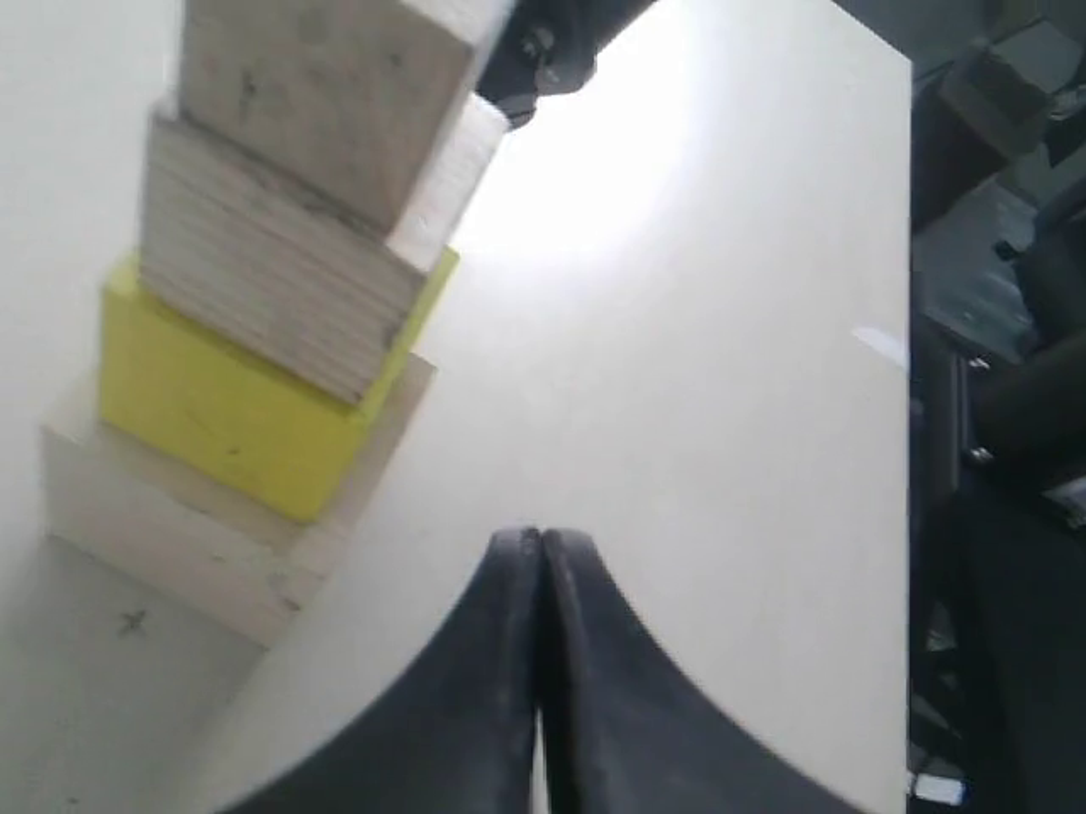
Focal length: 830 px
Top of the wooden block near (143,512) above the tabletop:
8.4 cm
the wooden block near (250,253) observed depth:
15.2 cm
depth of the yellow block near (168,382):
18.6 cm
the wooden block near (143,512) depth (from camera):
22.6 cm
